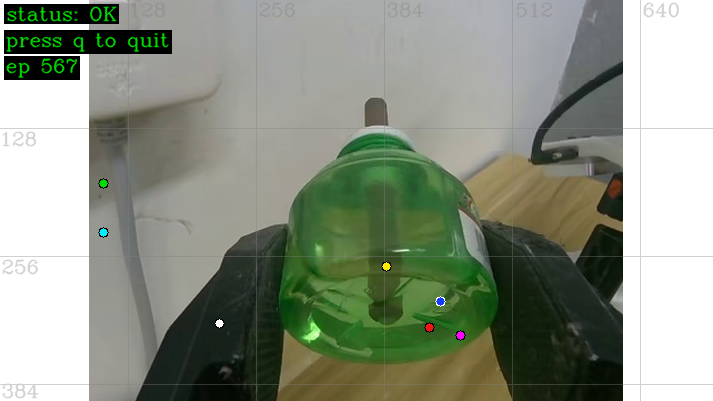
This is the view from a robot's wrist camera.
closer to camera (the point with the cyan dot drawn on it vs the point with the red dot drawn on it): The point with the red dot drawn on it.
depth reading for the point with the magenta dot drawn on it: 8.8 centimeters.
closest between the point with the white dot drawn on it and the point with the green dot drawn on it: The point with the white dot drawn on it.
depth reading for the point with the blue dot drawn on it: 8.3 centimeters.
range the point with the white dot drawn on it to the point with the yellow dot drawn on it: 2.9 centimeters.
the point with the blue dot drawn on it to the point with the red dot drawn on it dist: 0.7 centimeters.
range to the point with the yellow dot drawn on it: 7.6 centimeters.
